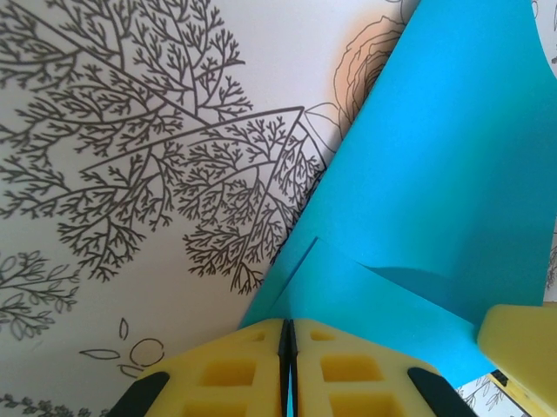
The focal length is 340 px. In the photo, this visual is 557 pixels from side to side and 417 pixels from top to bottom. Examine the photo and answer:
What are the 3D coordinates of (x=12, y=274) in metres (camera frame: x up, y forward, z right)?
(-0.012, 0.062, -0.050)

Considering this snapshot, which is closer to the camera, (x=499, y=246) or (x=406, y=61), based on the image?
(x=406, y=61)

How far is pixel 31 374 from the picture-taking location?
0.067 m

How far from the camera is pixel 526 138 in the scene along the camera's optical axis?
0.124 metres

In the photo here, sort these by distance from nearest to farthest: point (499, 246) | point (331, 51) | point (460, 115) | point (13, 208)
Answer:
point (13, 208) → point (331, 51) → point (460, 115) → point (499, 246)

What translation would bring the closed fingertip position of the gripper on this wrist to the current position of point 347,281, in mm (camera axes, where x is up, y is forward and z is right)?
(13, 5, 17)

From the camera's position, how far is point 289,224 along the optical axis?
88mm

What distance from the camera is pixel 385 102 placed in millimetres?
92

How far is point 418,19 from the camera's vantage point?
9.1cm

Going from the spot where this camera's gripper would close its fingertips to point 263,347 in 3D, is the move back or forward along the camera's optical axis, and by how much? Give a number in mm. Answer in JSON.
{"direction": "back", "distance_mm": 21}

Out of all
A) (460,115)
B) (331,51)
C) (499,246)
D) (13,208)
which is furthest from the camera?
(499,246)

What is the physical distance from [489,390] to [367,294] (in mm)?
110

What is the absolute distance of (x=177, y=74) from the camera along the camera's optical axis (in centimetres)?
6.8

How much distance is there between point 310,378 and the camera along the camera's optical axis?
0.201 feet

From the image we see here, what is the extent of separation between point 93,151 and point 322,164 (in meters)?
0.053

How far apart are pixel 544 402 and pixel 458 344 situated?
0.042 metres

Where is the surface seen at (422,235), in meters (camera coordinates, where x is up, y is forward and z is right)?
(-0.009, 0.109, 0.045)

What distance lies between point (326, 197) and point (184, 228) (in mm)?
37

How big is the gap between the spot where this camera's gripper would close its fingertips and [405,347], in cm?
4.9

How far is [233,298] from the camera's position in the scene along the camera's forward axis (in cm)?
8.5

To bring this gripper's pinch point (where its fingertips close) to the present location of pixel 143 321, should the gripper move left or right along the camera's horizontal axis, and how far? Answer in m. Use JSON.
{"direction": "left", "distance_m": 0.033}

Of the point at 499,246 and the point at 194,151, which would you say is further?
the point at 499,246

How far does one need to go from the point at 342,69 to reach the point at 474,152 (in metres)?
0.058

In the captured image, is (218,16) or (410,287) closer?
(218,16)

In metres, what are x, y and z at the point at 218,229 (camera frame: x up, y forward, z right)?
(-0.005, 0.079, -0.015)

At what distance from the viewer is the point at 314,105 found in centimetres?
8.4
